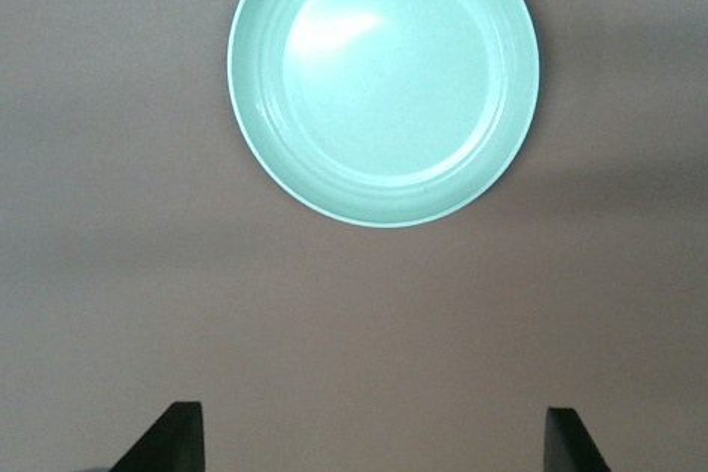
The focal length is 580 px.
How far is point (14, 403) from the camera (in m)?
0.506
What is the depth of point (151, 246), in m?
0.447
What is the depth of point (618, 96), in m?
0.388
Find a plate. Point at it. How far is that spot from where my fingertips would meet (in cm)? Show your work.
Where the fingertips would meet: pixel (375, 435), depth ≈ 16.4 cm
Plate: pixel (385, 59), depth ≈ 38.6 cm
Ahead = object depth − fingertip depth = 38.6 − 16.4 = 22.2 cm
Right of the fingertips ≈ -0.7 cm
Down from the fingertips ≈ -16.6 cm
Total distance = √(ahead² + right² + down²) = √(22.2² + (-0.7)² + (-16.6)²) = 27.7 cm
